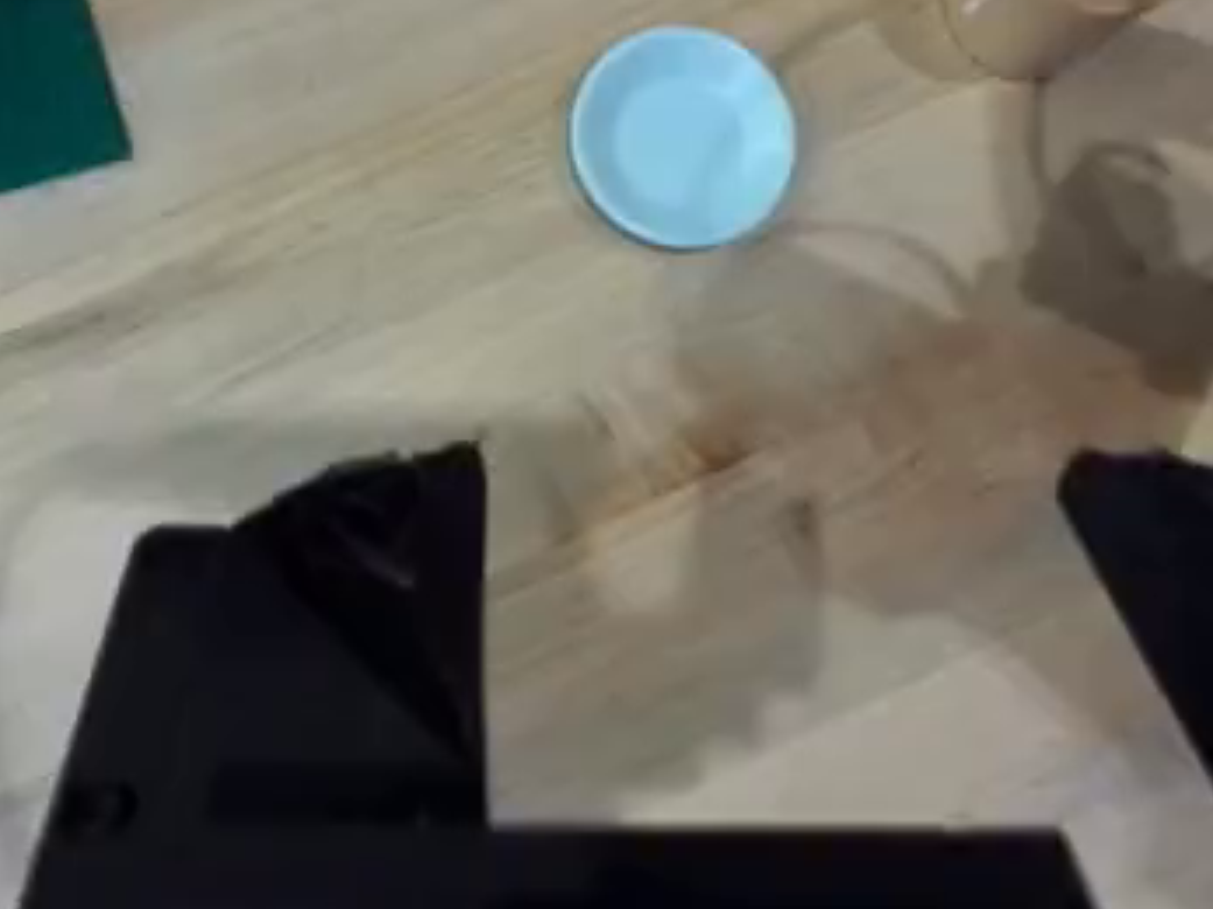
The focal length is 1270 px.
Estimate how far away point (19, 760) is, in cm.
40.7
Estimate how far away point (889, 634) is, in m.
0.44
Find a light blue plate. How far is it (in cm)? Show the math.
Location: (686, 138)
Opposite edges: (571, 138), (795, 138)
Size in pixels = 795 - 571 = 224 px
Physical size: about 7.9 cm
Distance = focal length * physical size / size in pixels = 1270 * 7.9 / 224 = 44.8 cm
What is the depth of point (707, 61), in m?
0.45
